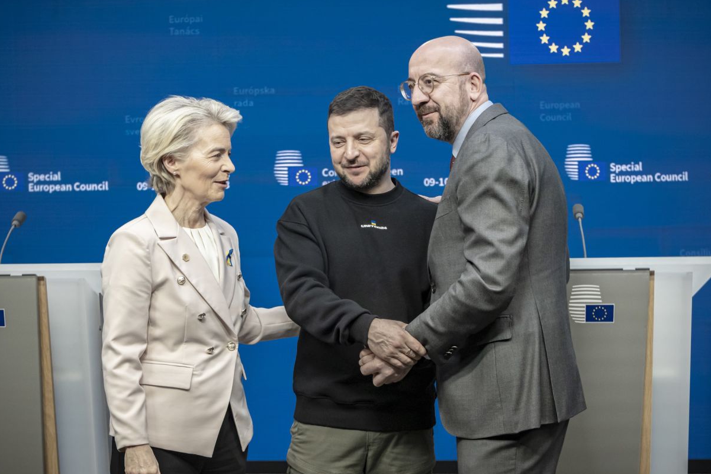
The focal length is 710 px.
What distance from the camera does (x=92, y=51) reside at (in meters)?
4.34

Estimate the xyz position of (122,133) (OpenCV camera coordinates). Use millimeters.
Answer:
(-1417, -627, 4352)

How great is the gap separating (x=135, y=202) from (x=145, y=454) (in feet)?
9.02

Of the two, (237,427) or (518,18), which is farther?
(518,18)

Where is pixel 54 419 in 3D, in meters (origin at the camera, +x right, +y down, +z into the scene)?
(-1.04, 0.63, 2.48)

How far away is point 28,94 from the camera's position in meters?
4.38

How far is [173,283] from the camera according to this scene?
6.32 feet

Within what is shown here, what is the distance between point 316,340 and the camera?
80.6 inches

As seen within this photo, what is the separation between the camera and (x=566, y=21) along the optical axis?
417 centimetres

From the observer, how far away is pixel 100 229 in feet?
14.3

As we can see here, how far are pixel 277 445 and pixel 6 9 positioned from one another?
313 centimetres

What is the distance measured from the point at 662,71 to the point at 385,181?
282 centimetres

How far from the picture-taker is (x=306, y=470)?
1997 mm

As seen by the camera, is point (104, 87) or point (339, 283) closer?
point (339, 283)

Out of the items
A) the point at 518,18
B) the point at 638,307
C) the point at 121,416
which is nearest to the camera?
the point at 121,416

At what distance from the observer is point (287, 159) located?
431cm

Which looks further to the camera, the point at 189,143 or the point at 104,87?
the point at 104,87

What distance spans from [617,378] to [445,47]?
135 cm

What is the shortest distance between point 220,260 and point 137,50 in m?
2.67

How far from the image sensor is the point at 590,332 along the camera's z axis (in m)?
2.56

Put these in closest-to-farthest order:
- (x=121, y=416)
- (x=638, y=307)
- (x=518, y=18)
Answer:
(x=121, y=416)
(x=638, y=307)
(x=518, y=18)

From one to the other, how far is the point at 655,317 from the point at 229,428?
5.08ft

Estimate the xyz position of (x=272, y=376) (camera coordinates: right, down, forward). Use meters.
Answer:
(-0.51, 0.85, 4.36)
